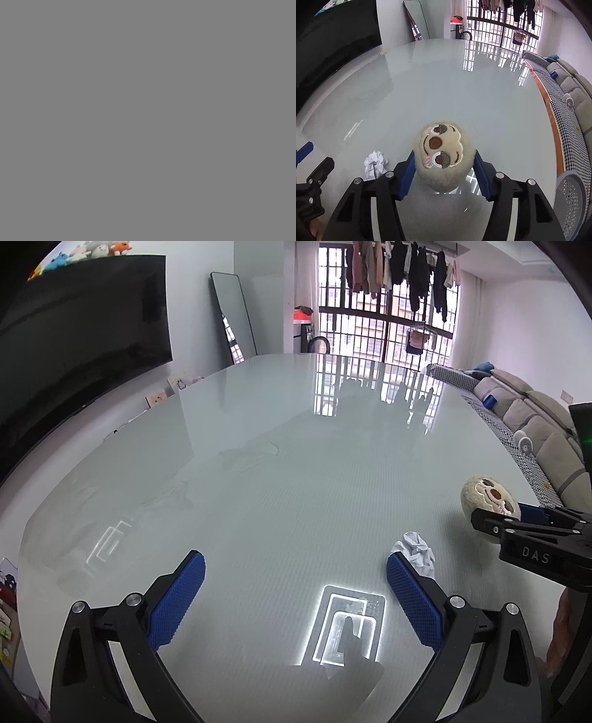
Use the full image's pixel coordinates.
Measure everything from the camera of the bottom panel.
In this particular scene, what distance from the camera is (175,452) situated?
294 millimetres

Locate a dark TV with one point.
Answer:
(74,352)

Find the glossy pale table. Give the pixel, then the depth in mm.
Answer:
(281, 470), 259 mm

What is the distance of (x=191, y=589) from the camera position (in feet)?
0.298

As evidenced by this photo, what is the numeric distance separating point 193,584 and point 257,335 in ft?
7.736

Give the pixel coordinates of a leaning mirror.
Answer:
(233, 319)

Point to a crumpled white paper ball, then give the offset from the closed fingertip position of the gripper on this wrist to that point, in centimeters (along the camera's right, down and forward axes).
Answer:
[416, 552], offset (9.0, 1.2, 1.8)

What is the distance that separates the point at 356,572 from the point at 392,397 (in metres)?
0.446

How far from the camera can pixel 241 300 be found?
1558 mm

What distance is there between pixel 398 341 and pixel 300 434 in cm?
382.2

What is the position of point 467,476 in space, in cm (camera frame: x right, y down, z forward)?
(24.7, -1.8, 26.1)

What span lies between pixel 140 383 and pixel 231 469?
4.280 feet

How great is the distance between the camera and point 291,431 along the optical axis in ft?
1.076

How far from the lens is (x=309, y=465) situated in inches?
10.59

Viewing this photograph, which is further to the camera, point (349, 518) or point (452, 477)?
point (452, 477)

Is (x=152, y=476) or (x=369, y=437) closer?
(x=152, y=476)

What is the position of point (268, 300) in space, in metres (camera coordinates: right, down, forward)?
(-0.270, -1.788, 1.600)

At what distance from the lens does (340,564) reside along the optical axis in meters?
0.173

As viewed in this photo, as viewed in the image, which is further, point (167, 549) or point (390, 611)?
point (167, 549)

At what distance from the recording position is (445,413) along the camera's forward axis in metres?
0.442

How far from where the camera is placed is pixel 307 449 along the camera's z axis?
293 mm
